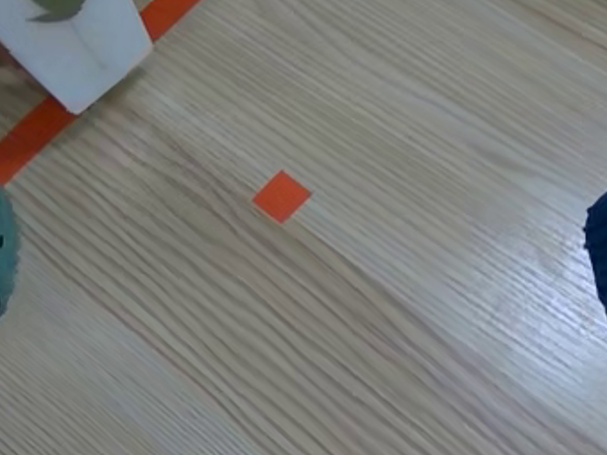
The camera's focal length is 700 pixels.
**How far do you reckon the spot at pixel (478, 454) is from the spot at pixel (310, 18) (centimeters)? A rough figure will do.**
23

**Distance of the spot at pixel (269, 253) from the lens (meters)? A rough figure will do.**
0.32

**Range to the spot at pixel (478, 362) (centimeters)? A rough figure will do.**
30

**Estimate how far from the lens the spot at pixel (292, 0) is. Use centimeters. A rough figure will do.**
37

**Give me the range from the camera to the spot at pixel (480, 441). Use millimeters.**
285

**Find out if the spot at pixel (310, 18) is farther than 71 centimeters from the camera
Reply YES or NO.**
NO

